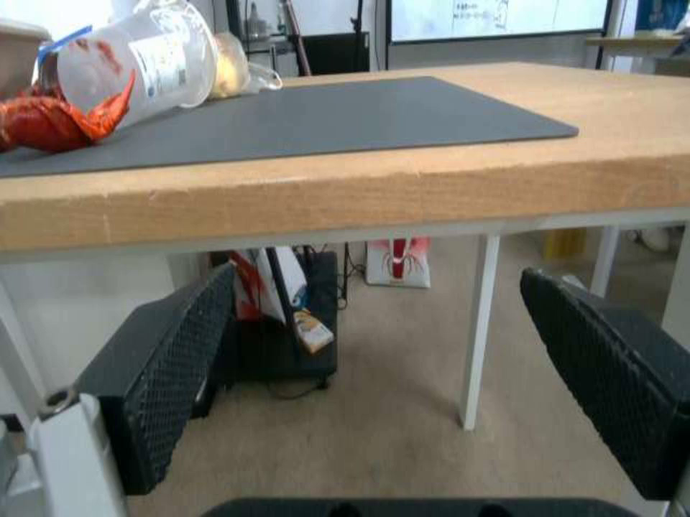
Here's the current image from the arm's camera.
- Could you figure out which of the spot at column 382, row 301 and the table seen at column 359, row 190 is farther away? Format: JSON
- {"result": "spot at column 382, row 301"}
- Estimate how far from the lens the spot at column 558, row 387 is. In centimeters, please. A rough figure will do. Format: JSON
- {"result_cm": 106}
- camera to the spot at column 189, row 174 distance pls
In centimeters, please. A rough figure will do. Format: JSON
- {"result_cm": 17}
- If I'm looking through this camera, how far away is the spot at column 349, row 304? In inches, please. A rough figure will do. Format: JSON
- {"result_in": 58}
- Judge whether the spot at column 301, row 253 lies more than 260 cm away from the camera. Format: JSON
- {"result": false}
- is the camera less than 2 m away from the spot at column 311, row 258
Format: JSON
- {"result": true}
